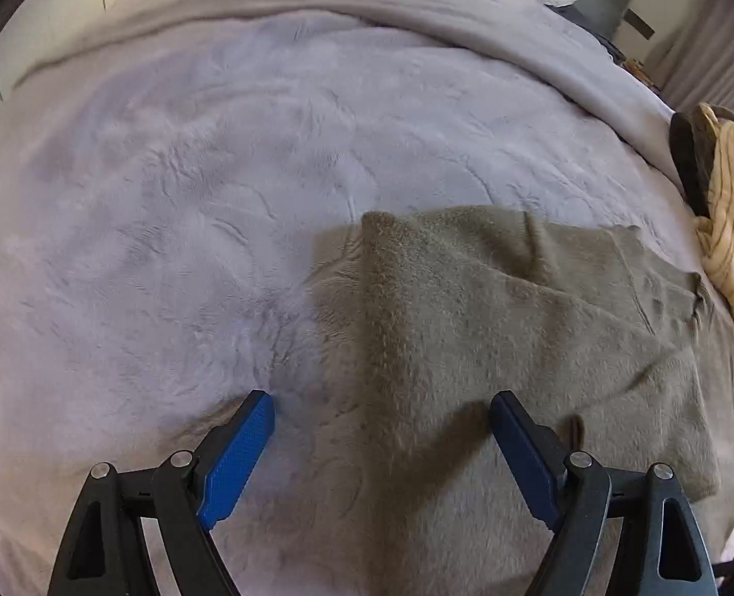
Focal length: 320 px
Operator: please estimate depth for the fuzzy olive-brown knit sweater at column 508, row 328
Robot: roughly 4.9 inches
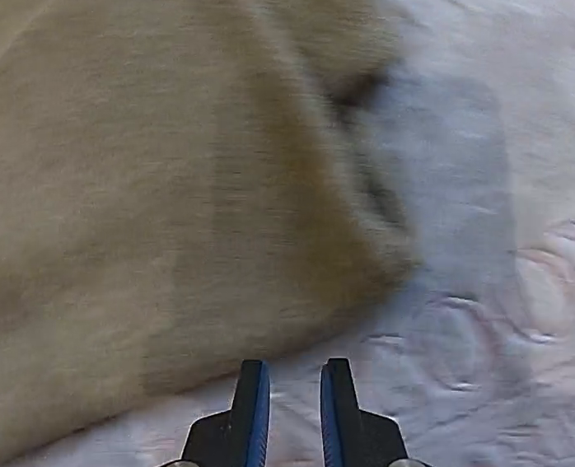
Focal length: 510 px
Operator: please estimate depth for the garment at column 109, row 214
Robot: roughly 7.0 inches
